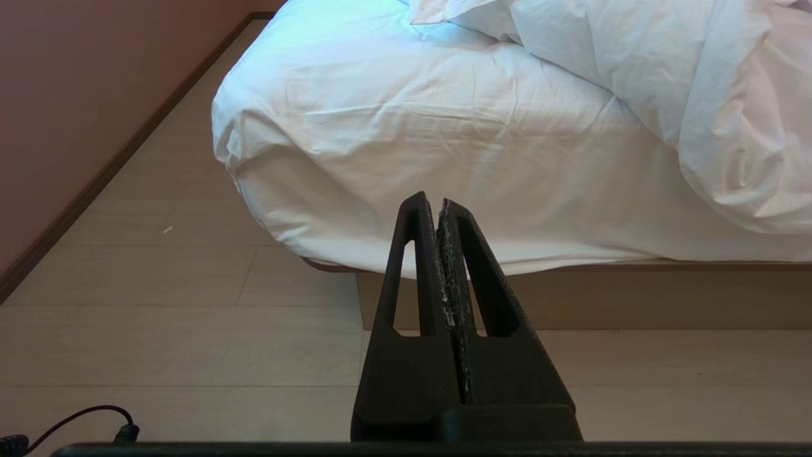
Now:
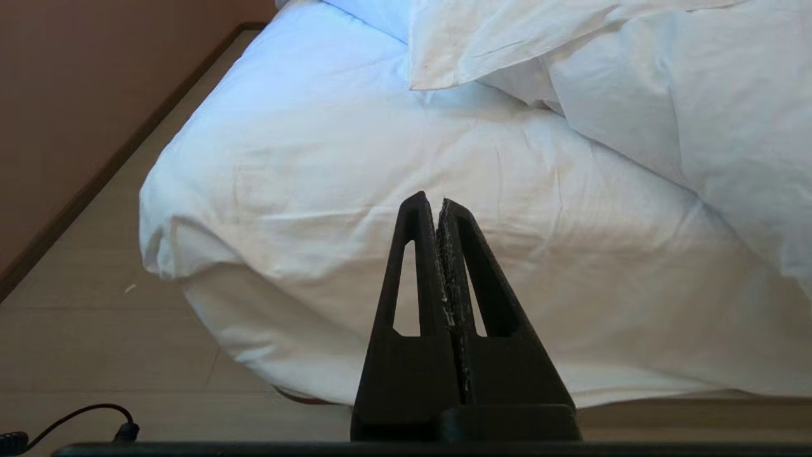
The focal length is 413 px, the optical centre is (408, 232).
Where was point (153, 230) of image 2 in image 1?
[226, 123]
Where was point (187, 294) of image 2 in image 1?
[242, 182]
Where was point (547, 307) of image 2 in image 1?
[511, 184]
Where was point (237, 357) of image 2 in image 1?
[279, 236]
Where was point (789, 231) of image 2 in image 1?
[661, 103]
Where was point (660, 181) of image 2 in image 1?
[587, 84]
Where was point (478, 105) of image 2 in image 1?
[461, 41]
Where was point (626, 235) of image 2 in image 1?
[562, 120]
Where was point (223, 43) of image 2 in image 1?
[235, 30]
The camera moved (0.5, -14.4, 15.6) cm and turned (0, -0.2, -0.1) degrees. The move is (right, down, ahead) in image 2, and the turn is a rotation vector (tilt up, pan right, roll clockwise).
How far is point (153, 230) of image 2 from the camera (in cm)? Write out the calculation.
Same point in image 1: (226, 123)
Lens distortion: small
With the camera's turn undone = (226, 123) rotated by (0, 0.2, 0.1) degrees = (228, 123)
Parallax in y = 123 − 230 = -107 px
Pixels from centre = 123 − 232 = -109 px
Depth = (focal length × move down − pixels from centre × move ahead) ÷ parallax = (413 × (-14.4) − (-109) × 15.6) ÷ (-107) = (-5947.2 − (-1700.4)) ÷ (-107) = -4246.8 ÷ (-107) = 39.7 cm
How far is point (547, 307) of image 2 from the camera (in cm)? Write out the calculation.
Same point in image 1: (511, 184)
Lens distortion: small
With the camera's turn undone = (511, 184) rotated by (0, 0.2, 0.1) degrees = (513, 184)
Parallax in y = 184 − 307 = -123 px
Pixels from centre = 184 − 232 = -48 px
Depth = (focal length × move down − pixels from centre × move ahead) ÷ parallax = (413 × (-14.4) − (-48) × 15.6) ÷ (-123) = (-5947.2 − (-748.8)) ÷ (-123) = -5198.4 ÷ (-123) = 42.3 cm
